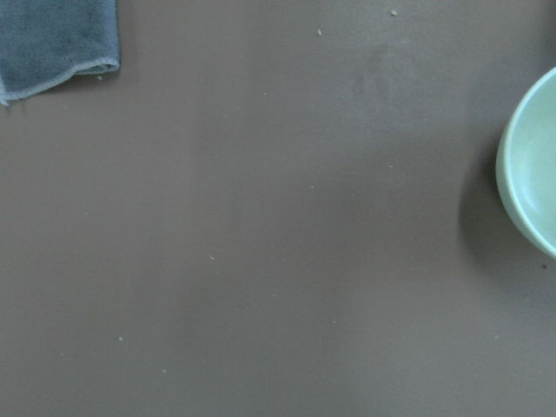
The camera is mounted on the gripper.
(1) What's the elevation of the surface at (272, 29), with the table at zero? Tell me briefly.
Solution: Its height is 0.000 m.
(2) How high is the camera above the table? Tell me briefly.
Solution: It's 0.298 m up.
